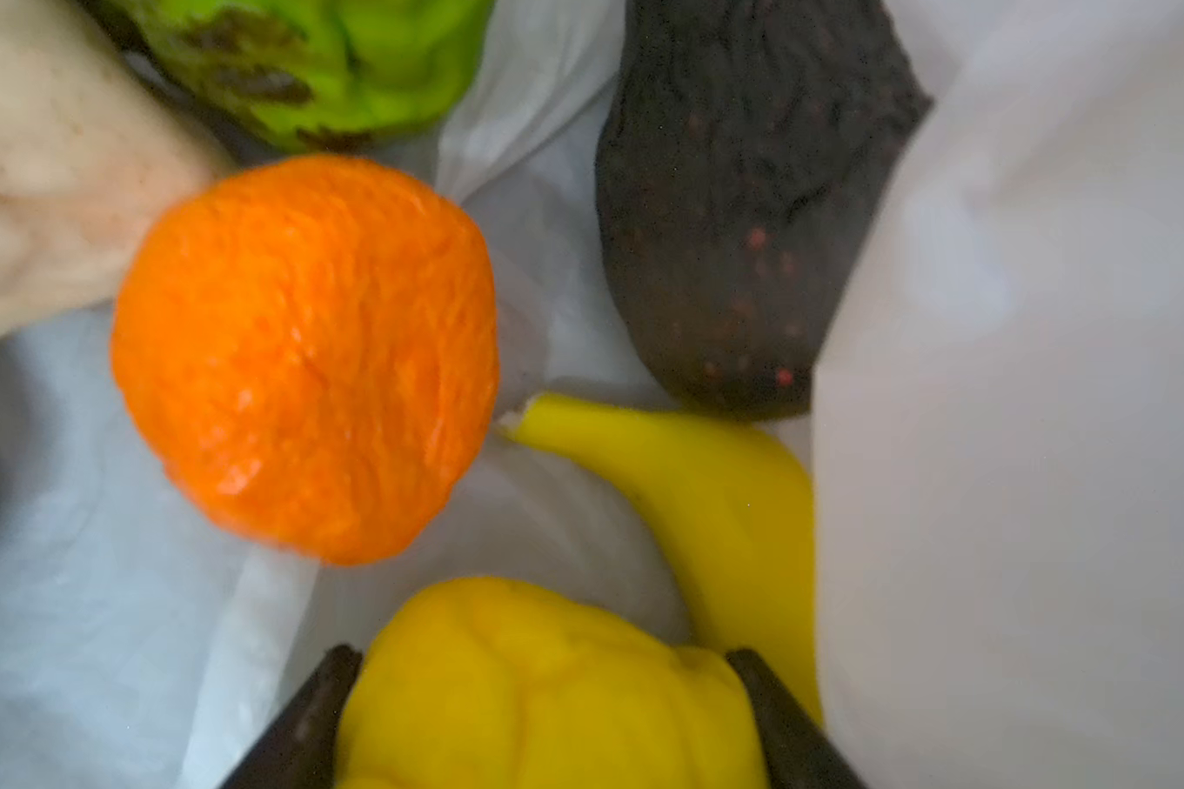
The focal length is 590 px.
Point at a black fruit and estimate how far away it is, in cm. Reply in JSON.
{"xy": [743, 145], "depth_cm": 8.1}
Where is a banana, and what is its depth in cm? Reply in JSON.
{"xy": [724, 504], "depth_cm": 10.3}
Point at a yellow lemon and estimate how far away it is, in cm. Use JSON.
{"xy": [546, 738], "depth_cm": 6.8}
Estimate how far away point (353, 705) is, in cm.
7.6
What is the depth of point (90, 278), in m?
0.089
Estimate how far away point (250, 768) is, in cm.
6.6
